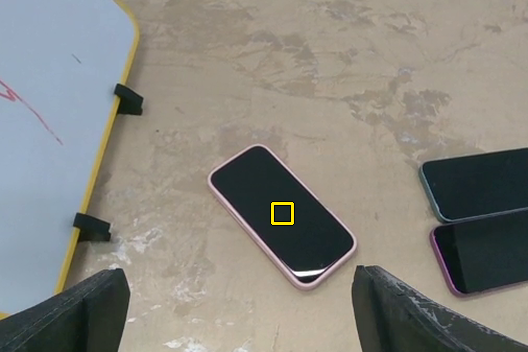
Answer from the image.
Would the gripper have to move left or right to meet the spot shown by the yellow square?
right

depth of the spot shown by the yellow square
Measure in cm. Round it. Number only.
43

